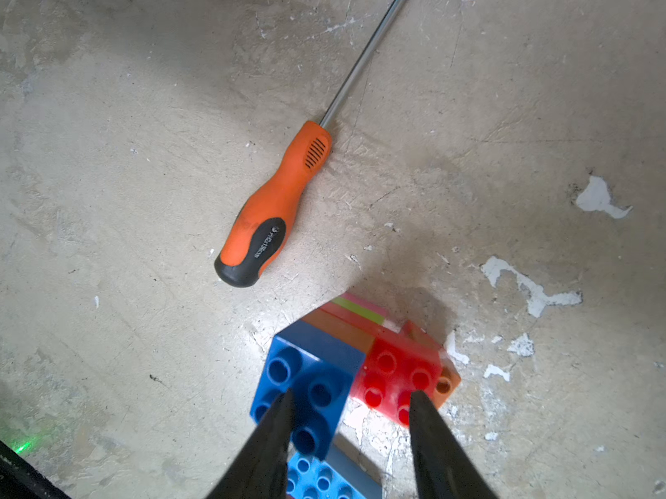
From where the picture was taken, the blue brick at x=310, y=375 is about 96 millimeters away.
From the red brick at x=398, y=375 to the blue brick at x=310, y=375 it is 51 millimeters.
Depth-wise, point x=526, y=261 exceeds the red brick at x=398, y=375 by 44 millimeters.
Seen from the camera, point x=282, y=107 lies at a depth of 200 millimeters.
The depth of point x=212, y=293 is 212 millimeters.
